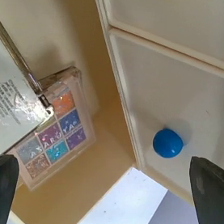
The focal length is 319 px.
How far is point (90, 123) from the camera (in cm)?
27.5
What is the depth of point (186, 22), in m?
0.130
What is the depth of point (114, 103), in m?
0.328
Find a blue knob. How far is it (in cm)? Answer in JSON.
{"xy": [167, 142], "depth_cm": 19.9}
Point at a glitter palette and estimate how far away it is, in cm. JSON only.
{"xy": [54, 137], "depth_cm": 24.9}
